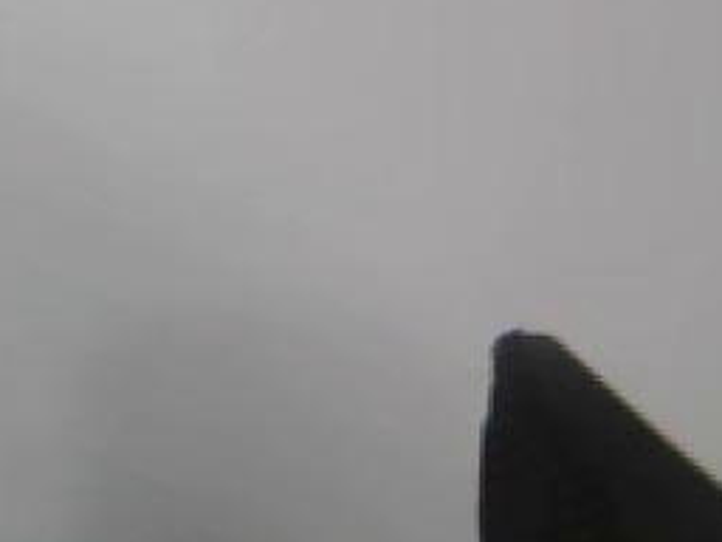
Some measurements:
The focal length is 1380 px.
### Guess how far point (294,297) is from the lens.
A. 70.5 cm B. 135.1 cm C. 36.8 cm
C

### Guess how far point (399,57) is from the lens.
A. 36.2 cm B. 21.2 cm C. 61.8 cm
A

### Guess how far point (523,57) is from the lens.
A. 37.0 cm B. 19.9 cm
A

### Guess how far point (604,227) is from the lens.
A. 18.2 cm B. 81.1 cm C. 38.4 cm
C

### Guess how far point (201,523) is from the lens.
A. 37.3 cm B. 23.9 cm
A

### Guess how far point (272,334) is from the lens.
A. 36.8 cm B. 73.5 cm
A

